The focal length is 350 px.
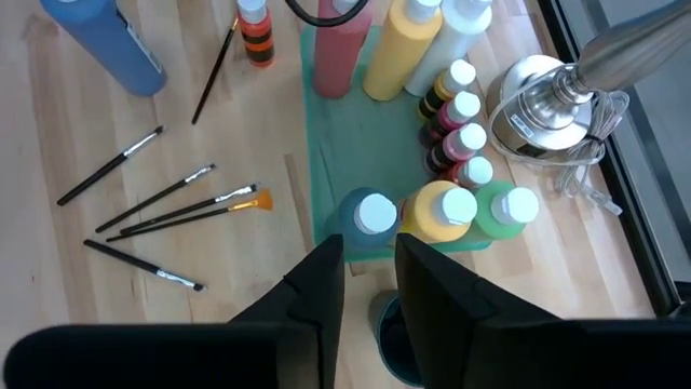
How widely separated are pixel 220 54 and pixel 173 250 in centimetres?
23.7

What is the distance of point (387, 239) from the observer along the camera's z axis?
25.6 centimetres

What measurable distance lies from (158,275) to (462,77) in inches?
14.73

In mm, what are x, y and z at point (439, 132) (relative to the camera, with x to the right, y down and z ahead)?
(106, -64, 385)

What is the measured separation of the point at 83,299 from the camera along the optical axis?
0.356 meters

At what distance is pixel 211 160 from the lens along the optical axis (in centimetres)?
40.1

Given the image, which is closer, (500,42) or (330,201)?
(330,201)

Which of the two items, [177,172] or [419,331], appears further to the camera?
[177,172]

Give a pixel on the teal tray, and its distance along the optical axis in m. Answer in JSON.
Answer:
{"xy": [323, 141], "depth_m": 0.422}

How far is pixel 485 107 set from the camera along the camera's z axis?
0.460 meters

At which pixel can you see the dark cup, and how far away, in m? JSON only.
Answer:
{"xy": [391, 335], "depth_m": 0.359}

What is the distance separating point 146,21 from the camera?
421mm

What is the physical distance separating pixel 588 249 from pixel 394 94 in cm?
31.5

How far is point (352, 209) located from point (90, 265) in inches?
11.79

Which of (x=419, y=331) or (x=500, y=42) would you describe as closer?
(x=419, y=331)

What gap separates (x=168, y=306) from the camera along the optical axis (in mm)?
366

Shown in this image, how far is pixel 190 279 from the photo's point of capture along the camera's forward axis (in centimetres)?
37.4

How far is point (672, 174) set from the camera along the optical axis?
142.4cm

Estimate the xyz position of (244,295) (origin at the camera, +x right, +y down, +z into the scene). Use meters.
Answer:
(-0.108, 0.113, 0.378)
